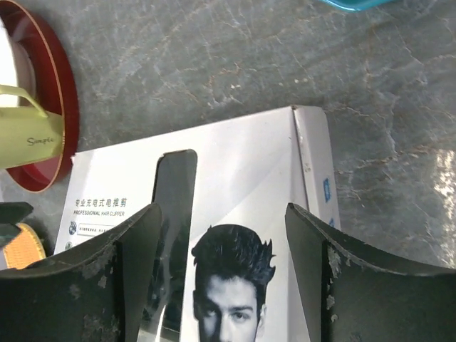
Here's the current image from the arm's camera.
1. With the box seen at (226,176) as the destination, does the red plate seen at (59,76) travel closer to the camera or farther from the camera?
closer
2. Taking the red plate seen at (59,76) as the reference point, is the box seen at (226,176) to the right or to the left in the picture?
right
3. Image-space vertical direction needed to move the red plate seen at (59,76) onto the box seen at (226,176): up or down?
down
